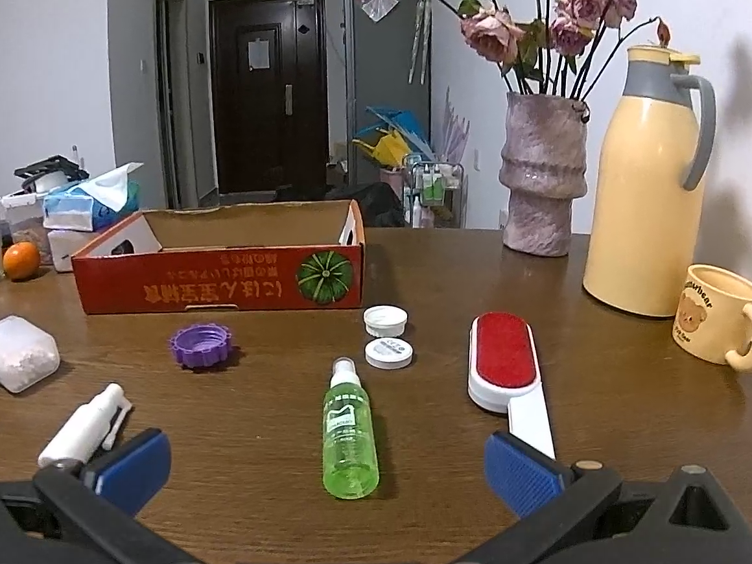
Operator: Which has less clearance from the photo's bottom edge, the vase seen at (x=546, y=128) or the purple cap seen at (x=203, y=345)?
Robot: the purple cap
Operator: Using pixel coordinates with the origin at the top-left corner, does the vase have a smaller x value than the green spray bottle seen at (x=347, y=439)?
Robot: no
Operator: Suppose the green spray bottle seen at (x=347, y=439) leans over sideways onto the vase. Which side of the green spray bottle seen at (x=347, y=439) should be propped, right or left, camera's view?
Robot: right
Operator: A scanner reads this picture one horizontal line at a time, beginning with the top line. Which of the green spray bottle seen at (x=347, y=439) or the purple cap seen at (x=203, y=345) does it reach first?
Robot: the purple cap
